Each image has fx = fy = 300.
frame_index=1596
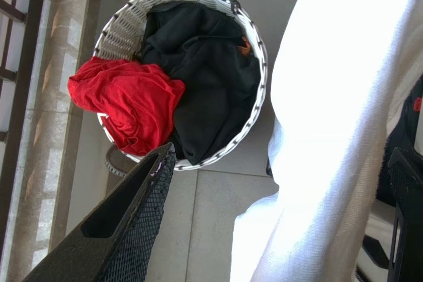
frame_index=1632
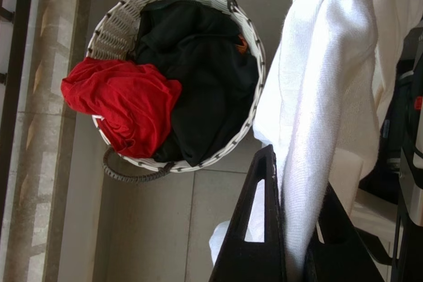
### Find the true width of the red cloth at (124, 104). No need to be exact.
0.23m.

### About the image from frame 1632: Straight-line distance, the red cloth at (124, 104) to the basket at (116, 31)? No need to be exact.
0.20m.

